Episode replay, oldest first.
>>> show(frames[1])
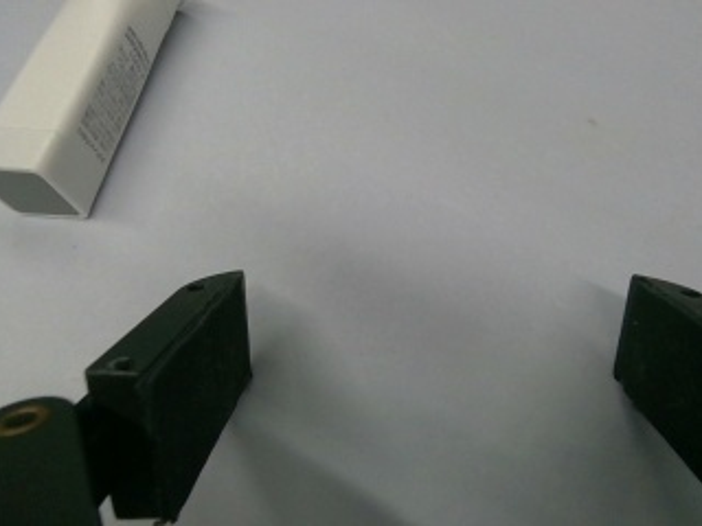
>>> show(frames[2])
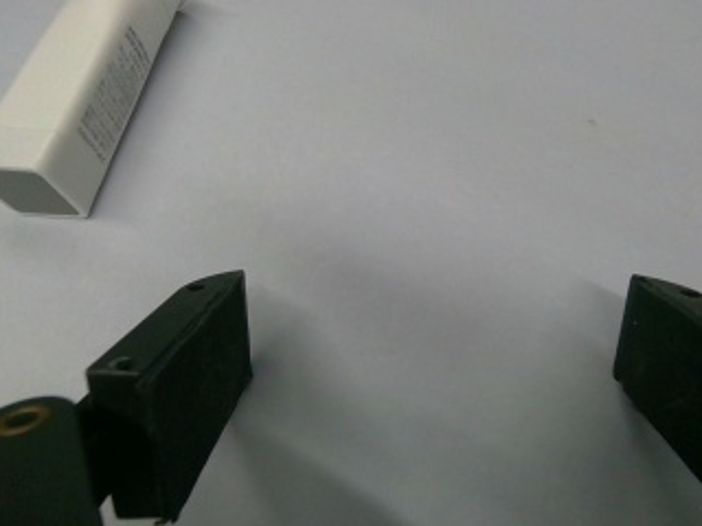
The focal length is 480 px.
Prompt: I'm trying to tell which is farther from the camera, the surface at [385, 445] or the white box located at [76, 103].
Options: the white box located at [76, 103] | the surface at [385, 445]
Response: the white box located at [76, 103]

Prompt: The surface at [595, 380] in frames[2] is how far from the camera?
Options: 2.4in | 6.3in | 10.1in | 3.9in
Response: 3.9in

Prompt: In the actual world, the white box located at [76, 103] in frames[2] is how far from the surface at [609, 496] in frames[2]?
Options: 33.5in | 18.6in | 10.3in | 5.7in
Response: 5.7in

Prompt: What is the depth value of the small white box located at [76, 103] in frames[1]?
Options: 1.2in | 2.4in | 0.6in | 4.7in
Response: 4.7in

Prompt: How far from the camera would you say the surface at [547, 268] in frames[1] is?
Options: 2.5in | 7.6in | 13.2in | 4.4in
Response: 4.4in

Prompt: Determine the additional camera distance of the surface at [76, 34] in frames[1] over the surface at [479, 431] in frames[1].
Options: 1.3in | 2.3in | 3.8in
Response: 1.3in

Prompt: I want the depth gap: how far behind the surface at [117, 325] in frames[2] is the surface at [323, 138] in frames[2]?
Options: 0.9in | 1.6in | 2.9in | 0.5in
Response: 0.9in

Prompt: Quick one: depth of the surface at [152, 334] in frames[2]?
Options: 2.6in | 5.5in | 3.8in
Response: 2.6in

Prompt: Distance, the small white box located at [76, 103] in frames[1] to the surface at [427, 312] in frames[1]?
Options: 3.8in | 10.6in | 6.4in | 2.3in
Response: 3.8in

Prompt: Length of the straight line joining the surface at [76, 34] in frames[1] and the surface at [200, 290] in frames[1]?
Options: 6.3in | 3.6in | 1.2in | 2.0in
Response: 3.6in

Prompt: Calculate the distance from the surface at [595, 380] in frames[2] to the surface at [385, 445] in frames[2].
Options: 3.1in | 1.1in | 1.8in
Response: 1.8in

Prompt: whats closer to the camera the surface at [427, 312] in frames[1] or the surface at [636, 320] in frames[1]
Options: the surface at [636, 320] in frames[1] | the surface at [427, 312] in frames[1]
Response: the surface at [636, 320] in frames[1]

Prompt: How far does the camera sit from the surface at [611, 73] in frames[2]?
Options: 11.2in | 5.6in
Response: 5.6in

